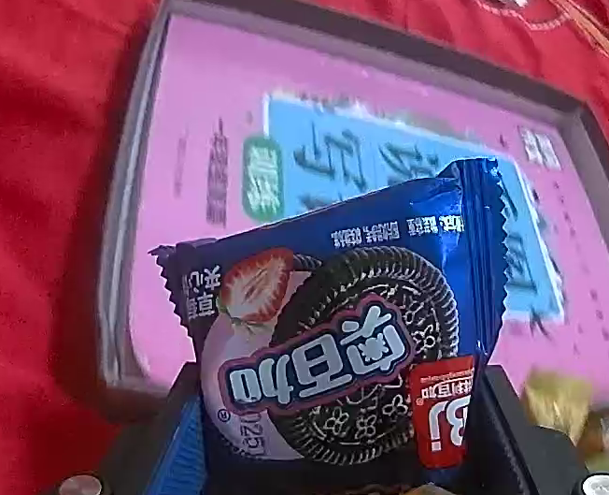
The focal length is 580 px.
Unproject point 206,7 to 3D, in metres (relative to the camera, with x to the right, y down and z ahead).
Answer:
(-0.056, -0.133, 0.300)

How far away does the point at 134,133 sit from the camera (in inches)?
9.26

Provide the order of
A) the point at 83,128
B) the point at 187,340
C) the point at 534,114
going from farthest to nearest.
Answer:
the point at 534,114 > the point at 83,128 > the point at 187,340

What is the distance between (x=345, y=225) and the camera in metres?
0.103

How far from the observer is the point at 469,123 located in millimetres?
353

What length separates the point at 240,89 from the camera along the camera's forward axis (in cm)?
29.1

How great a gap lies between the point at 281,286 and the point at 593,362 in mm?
250

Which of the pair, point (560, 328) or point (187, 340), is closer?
point (187, 340)

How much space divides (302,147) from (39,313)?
5.98 inches

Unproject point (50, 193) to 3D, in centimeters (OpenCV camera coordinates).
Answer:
(-10.3, -2.1, 21.7)

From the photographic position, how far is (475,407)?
96 millimetres

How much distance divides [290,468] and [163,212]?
6.22 inches

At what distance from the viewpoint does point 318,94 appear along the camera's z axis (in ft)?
1.022

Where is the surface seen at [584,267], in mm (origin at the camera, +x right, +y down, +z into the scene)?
(170, 13, 322)

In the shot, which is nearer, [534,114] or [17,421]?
[17,421]

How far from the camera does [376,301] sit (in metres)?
0.097

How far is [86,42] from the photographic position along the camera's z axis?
25.9 cm

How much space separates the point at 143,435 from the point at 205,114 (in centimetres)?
20.9

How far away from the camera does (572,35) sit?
47.6cm

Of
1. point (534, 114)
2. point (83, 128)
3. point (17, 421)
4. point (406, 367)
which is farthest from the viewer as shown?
point (534, 114)

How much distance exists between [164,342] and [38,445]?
61mm

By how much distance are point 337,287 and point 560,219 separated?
0.941ft

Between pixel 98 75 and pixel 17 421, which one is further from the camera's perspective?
pixel 98 75
